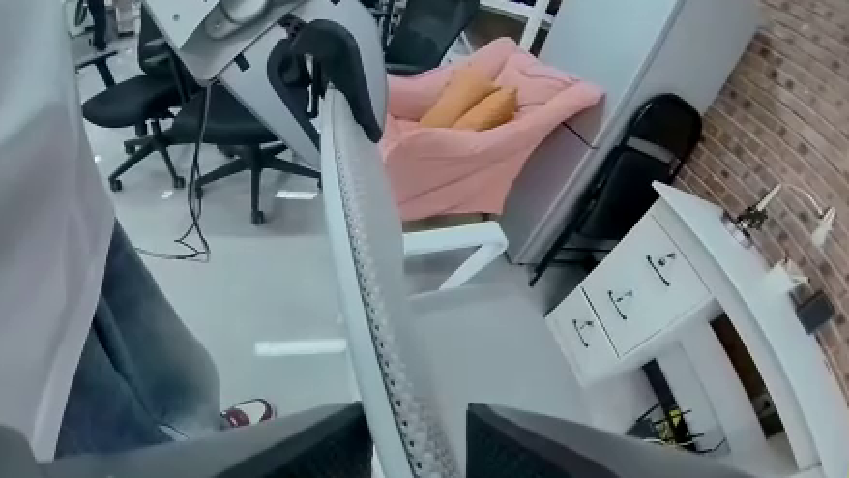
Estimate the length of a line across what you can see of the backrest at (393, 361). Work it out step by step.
True size ≈ 2.8 cm
Edge pixels: (354, 372), (425, 353)
Size in pixels = √((425 - 354)² + (372 - 353)²) = 73 px
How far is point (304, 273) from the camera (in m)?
1.095
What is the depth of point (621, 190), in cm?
98.9
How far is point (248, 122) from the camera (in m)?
0.914
